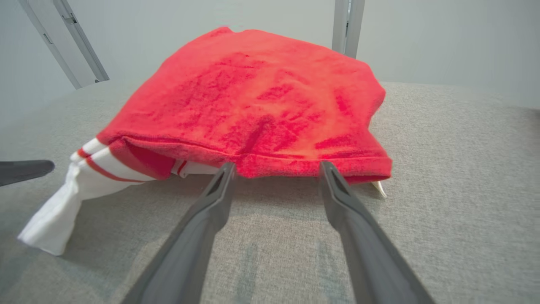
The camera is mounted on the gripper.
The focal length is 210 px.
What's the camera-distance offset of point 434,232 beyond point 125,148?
2.3 cm.
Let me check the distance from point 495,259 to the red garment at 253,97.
18.6 cm.
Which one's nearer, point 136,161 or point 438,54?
Point 136,161.
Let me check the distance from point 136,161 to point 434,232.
19.9 cm.
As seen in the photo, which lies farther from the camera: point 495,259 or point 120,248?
Point 120,248.
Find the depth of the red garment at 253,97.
14.2 cm.
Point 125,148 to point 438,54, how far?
74.4 cm.
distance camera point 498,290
11.1 cm.
